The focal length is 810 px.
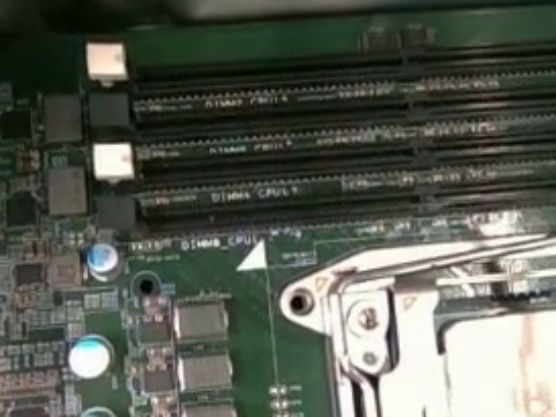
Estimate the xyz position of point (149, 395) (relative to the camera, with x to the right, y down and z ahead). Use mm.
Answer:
(-27, 39, 165)

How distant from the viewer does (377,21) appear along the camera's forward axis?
0.18 metres

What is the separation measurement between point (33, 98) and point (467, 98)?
3.72 inches

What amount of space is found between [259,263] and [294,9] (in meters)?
0.06

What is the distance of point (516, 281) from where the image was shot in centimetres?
17.2

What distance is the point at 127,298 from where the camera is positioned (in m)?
0.17

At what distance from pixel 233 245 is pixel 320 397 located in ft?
0.12

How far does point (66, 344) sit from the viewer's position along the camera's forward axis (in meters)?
0.17

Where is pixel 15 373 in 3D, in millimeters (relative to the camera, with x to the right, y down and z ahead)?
(-54, 34, 164)

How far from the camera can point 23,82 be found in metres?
0.17

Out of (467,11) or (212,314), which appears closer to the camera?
(212,314)

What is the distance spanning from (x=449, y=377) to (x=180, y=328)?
0.182 feet

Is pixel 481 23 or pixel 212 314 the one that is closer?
pixel 212 314

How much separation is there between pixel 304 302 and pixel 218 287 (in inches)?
0.73

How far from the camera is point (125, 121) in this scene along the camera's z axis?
15.4 cm

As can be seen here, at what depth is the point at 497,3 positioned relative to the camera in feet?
0.62

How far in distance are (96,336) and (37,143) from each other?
0.04 m

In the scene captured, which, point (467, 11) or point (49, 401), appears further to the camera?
point (467, 11)

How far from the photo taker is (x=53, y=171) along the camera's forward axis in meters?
0.17

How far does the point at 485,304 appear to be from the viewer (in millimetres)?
171

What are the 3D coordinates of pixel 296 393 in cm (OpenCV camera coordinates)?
(0.4, 3.9, 16.8)
